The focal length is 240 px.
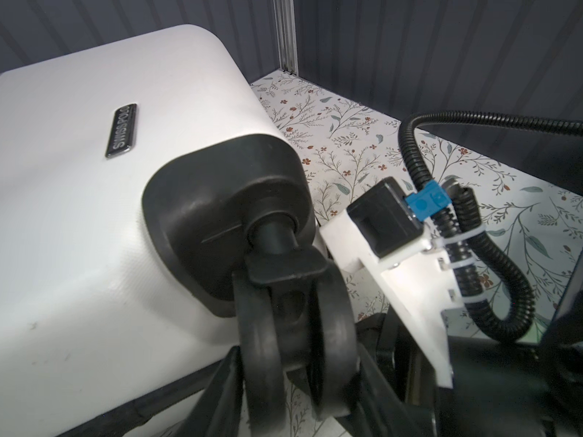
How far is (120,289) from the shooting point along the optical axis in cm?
9.9

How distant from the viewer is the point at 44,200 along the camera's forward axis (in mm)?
124

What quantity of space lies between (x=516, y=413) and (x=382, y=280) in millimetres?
73

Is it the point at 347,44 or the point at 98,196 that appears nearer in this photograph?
the point at 98,196

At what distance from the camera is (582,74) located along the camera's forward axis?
12.96 inches

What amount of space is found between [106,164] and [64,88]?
0.447 ft

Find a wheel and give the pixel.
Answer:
(286, 321)

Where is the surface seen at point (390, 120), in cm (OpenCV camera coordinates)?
(20.5, -18.9, 50.2)

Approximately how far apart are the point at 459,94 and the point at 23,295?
0.604 metres

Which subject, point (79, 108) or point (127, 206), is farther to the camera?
point (79, 108)

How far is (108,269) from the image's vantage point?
9.8 cm

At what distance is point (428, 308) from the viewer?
0.407 ft

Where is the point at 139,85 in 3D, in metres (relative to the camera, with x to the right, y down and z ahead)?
(-0.116, -0.095, 0.189)

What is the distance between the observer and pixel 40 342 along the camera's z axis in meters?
0.094

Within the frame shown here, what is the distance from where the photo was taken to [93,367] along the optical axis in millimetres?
107

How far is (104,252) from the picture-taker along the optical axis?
0.101 m

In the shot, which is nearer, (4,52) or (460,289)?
(460,289)

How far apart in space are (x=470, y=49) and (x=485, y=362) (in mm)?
485
